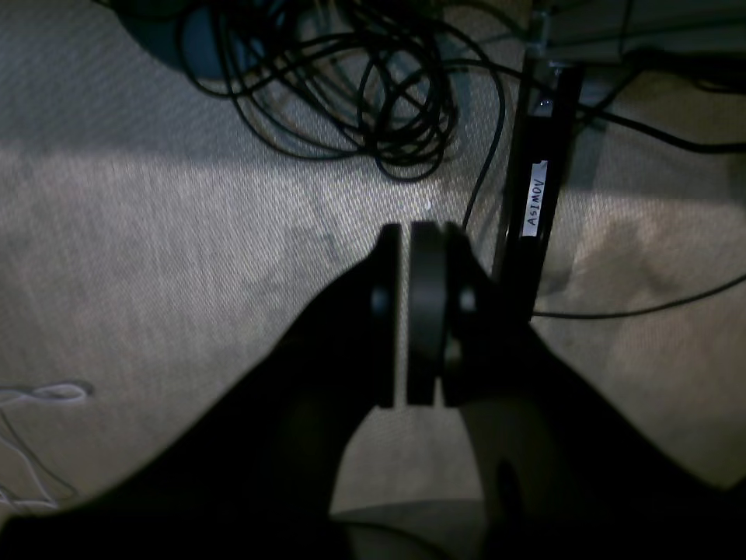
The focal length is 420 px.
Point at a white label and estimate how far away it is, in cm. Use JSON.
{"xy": [538, 177], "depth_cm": 60.7}
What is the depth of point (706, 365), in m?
0.839
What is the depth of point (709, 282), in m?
0.761
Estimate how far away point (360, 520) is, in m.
1.053
